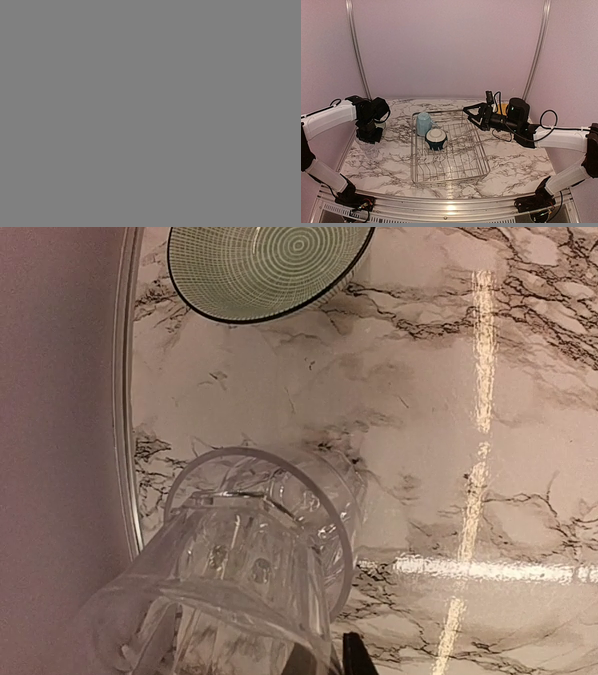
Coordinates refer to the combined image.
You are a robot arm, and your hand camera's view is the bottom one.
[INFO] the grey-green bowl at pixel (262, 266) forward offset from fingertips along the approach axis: 14.7 centimetres
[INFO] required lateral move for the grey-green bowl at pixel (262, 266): left
